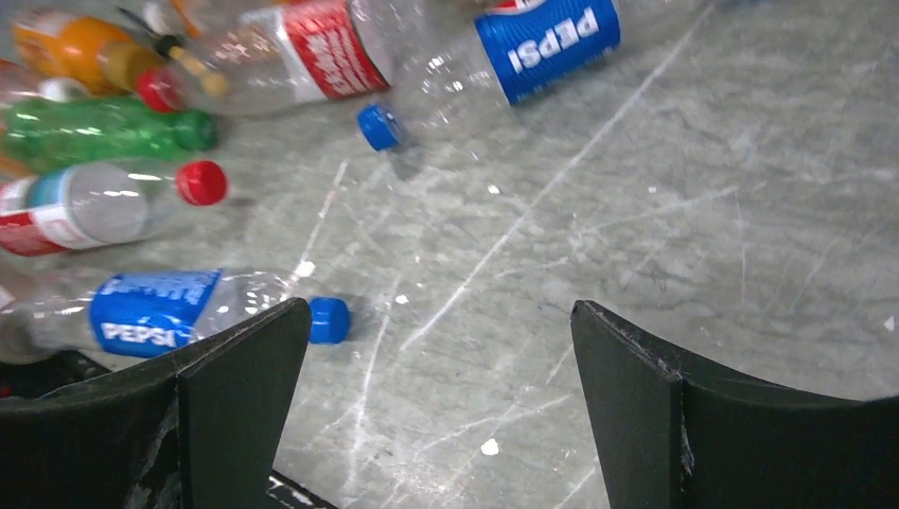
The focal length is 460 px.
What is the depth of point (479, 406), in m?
0.274
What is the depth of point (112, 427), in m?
0.065
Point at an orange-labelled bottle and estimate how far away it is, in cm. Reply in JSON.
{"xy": [76, 47], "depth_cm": 38.5}
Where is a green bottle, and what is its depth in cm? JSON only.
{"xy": [60, 135], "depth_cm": 35.9}
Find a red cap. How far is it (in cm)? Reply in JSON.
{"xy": [200, 179], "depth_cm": 32.0}
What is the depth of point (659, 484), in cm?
8.6
